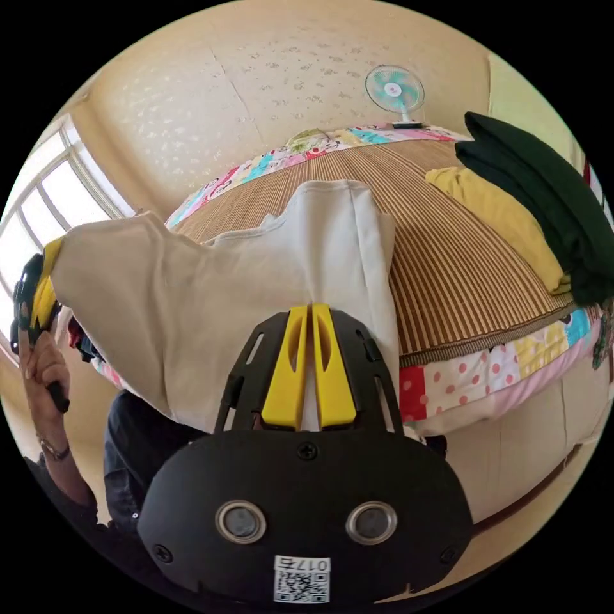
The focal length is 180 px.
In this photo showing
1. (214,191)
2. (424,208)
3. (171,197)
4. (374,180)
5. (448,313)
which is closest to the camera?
(448,313)

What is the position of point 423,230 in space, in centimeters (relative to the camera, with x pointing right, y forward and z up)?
(15.4, 18.8, 10.9)

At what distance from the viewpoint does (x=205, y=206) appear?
0.662 meters

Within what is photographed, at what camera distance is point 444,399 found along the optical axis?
0.338ft

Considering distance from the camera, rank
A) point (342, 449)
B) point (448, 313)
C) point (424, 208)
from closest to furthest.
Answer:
point (342, 449) < point (448, 313) < point (424, 208)

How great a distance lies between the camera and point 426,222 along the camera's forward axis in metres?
0.195

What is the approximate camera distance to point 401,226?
8.05 inches

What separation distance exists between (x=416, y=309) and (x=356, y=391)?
117 mm

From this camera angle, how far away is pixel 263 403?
64 mm

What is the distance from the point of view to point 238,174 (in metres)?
0.845

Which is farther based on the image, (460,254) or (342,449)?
(460,254)

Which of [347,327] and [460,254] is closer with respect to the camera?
[347,327]

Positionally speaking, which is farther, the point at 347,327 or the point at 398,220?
the point at 398,220

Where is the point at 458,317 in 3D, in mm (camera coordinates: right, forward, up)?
(136, 125, -3)

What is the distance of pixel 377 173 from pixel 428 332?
38.9 cm

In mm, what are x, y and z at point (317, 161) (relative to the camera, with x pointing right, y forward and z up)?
(43, 491, 533)

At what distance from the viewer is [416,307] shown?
0.476 ft

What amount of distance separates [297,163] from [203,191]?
0.930 m

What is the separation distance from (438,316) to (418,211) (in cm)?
18.3

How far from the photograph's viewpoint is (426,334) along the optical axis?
12.9 cm

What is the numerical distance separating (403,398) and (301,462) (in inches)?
4.19

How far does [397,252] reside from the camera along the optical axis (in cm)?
18.4

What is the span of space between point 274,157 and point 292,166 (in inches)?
17.31
